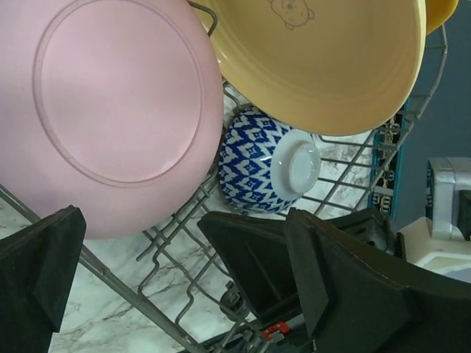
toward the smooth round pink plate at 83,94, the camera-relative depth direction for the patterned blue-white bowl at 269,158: closer
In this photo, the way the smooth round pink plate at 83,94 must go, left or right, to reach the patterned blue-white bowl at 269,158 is right.
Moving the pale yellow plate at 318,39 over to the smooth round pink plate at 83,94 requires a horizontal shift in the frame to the left.
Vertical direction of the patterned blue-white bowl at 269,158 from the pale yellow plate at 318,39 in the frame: down
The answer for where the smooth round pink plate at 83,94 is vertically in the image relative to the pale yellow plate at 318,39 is down.
